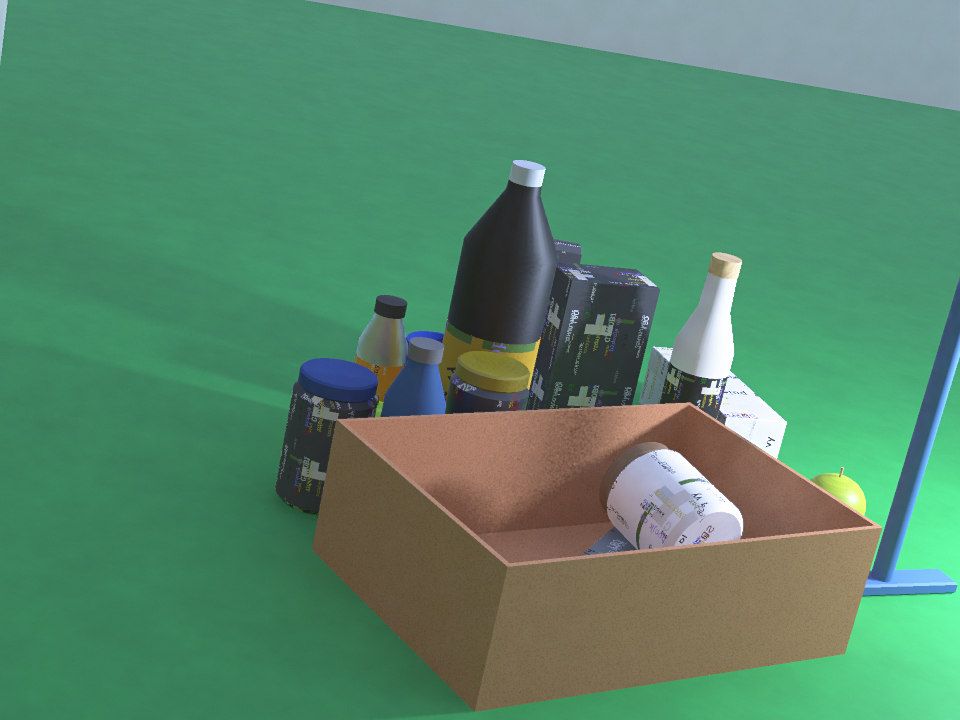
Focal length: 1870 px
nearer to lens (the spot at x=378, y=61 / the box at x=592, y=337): the box at x=592, y=337
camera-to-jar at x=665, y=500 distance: 155 cm
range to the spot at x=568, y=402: 191 cm
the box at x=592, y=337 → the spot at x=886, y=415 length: 50 cm
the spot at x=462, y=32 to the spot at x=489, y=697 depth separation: 275 cm
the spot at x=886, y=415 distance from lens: 221 cm
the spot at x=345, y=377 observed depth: 162 cm
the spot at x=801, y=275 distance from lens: 274 cm
